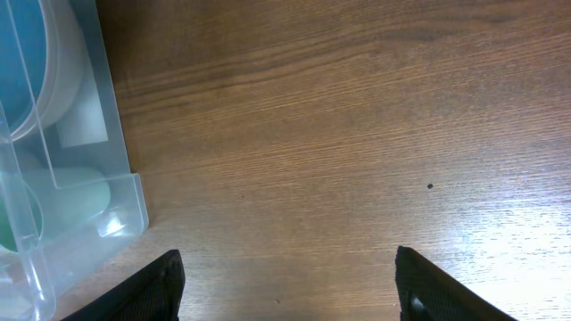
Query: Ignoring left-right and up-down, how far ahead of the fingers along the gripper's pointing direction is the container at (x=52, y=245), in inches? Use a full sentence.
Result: Moving straight along its axis, the tool tip reaches the level of the container at (x=52, y=245) after 4 inches.
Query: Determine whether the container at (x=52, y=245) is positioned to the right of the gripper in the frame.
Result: No
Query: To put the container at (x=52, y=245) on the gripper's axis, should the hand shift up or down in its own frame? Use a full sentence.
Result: For pointing at the container at (x=52, y=245), the required vertical shift in the tool frame is down.
